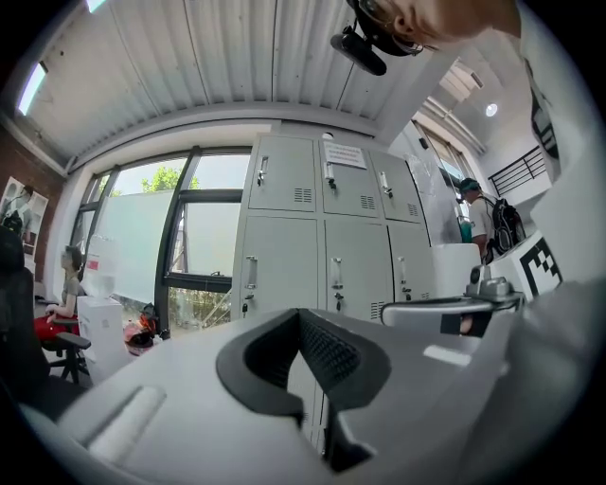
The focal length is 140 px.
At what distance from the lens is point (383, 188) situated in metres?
0.628

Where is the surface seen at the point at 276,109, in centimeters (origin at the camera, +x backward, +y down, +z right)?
(-117.7, -137.3, -25.8)

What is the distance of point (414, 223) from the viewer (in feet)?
1.998

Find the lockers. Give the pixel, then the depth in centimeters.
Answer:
[322, 238], 51.4 centimeters

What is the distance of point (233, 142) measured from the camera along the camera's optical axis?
139.2 cm

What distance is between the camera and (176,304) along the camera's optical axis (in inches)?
41.97

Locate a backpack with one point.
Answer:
(507, 224)

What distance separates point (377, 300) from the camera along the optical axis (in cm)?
48.1

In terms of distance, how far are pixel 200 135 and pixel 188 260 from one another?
4.535 feet

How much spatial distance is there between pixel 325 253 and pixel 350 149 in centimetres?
58.7

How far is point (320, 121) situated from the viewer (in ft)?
4.439

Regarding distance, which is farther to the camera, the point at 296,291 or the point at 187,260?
the point at 187,260

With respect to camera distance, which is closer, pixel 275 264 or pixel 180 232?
pixel 275 264

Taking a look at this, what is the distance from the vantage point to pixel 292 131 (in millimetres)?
1324

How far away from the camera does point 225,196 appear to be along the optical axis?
4.231 feet

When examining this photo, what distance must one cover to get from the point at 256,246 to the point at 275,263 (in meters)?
0.087

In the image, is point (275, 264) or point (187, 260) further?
point (187, 260)

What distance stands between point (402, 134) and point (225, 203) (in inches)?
111.85

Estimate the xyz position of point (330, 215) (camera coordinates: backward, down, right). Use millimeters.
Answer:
(-542, -96, 117)
